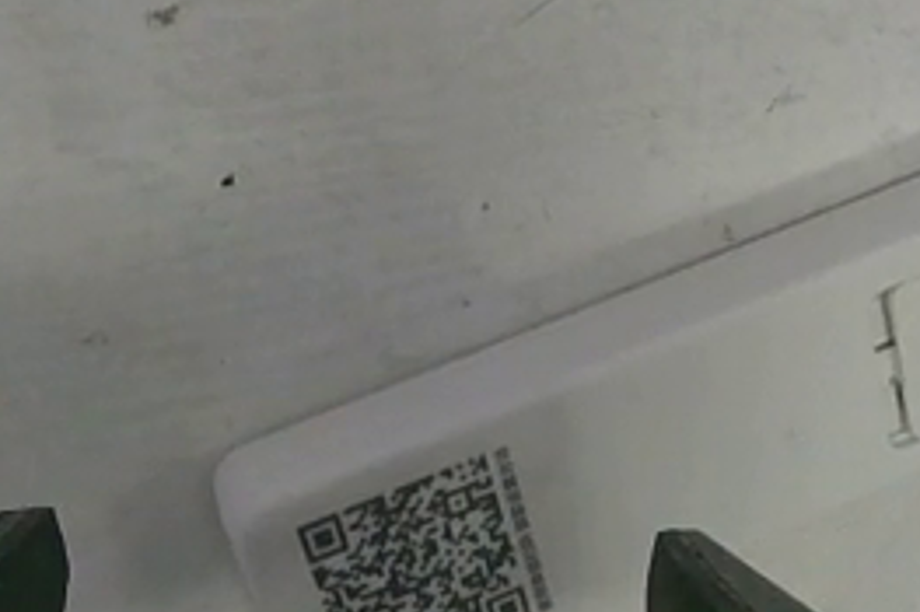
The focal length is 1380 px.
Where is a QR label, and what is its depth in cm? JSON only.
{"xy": [428, 568], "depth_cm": 17.4}
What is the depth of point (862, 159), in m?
0.197
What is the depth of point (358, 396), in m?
0.187
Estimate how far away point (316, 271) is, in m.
0.179
